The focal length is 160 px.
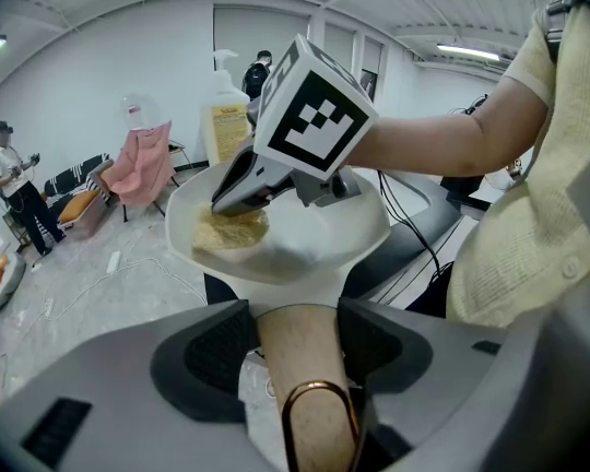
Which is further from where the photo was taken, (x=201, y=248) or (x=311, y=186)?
(x=201, y=248)

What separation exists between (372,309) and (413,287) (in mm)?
1318

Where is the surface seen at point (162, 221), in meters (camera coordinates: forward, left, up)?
(1.422, 1.372, 0.128)

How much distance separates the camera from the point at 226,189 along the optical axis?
0.621 feet

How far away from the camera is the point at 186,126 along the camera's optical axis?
6.214 ft

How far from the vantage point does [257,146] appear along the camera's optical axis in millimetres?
92

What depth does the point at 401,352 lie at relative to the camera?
0.04 meters

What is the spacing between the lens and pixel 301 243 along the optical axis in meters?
0.27

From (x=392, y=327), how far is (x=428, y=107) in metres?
4.65

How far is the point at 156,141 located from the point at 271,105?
213.7 cm

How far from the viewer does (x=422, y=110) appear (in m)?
2.52

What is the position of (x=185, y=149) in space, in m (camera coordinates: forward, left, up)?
(2.088, 1.738, 1.345)

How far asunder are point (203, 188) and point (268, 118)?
228 millimetres

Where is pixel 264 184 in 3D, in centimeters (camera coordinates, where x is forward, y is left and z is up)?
(13.6, 2.6, 4.5)

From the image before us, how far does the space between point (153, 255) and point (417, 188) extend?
1.77 m

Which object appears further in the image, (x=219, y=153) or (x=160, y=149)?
(x=160, y=149)

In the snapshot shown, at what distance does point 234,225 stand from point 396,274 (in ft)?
0.84

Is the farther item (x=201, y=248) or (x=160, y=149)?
(x=160, y=149)

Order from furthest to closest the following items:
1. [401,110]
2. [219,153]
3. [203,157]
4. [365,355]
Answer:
[401,110]
[203,157]
[219,153]
[365,355]

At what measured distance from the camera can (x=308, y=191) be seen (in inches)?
5.62

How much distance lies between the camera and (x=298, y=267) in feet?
0.76

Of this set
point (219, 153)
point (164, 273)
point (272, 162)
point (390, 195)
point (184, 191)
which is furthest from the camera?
point (164, 273)

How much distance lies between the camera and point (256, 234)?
0.21 meters
